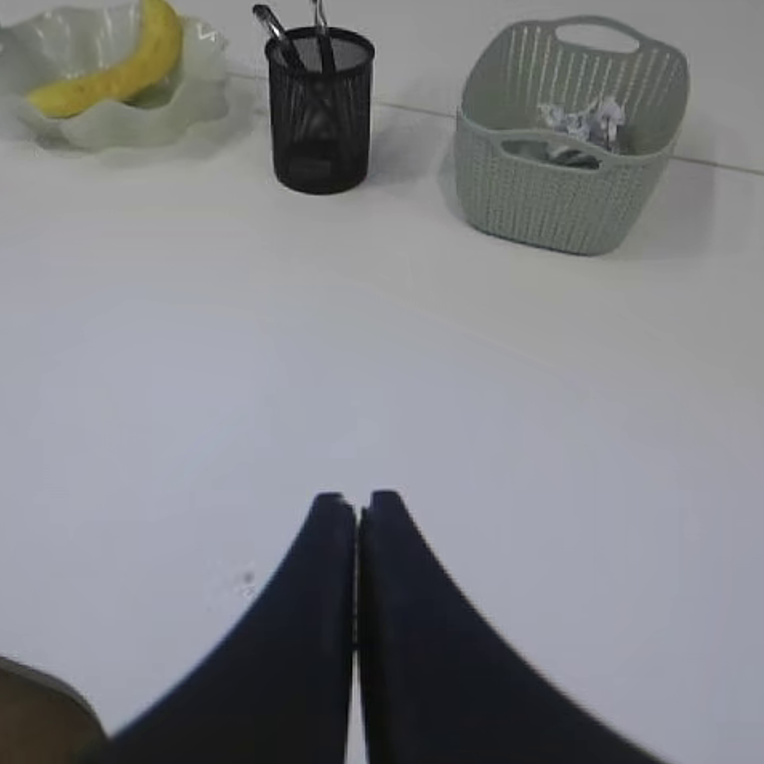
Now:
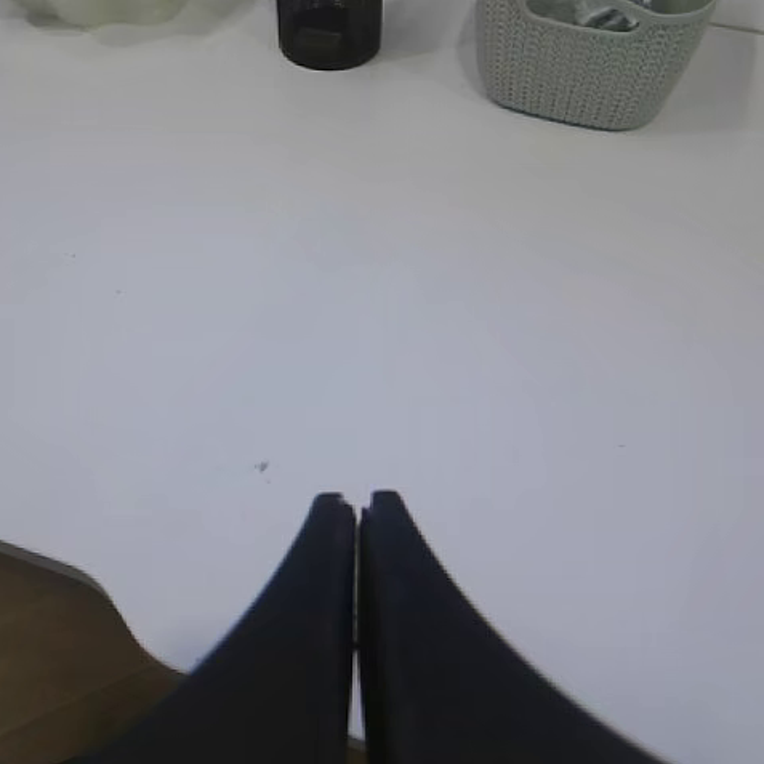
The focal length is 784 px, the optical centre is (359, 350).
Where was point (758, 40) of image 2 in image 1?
[717, 173]
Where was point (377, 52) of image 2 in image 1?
[364, 178]
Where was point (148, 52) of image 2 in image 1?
[150, 174]
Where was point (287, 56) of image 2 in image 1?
[281, 181]
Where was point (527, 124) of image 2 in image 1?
[504, 247]
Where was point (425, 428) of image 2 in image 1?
hidden
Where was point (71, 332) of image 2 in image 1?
[67, 443]
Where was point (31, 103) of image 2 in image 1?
[38, 220]
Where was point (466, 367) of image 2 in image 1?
[448, 481]
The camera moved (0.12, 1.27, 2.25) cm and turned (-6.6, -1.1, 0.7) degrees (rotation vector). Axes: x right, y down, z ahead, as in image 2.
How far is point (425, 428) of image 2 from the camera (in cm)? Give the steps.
Same point in image 1: hidden, so can't triangulate
Estimated depth ≈ 39.0 cm
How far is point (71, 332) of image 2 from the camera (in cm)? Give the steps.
Same point in image 1: (67, 443)
Lens distortion: small
Corrected for the turn = (67, 443) rotated by (6.6, 1.1, -0.7) degrees = (87, 355)
Shift in y = 355 - 332 = 23 px
Pixels from centre = 355 - 350 = 5 px
Depth = (focal length × move down - pixels from centre × move ahead) / shift = (784 × 1.27 - 5 × 2.25) / 23 = (995.68 - 11.25) / 23 = 984.43 / 23 = 42.8 cm
